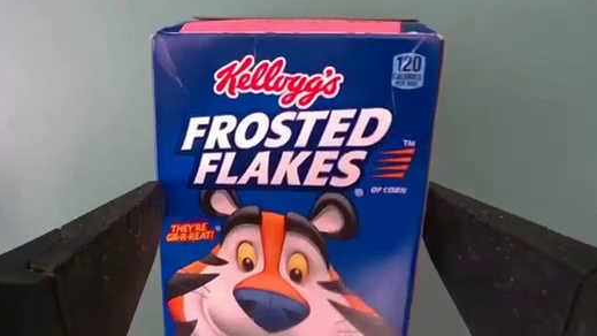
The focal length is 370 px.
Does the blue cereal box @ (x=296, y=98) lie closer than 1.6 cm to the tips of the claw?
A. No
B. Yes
A.
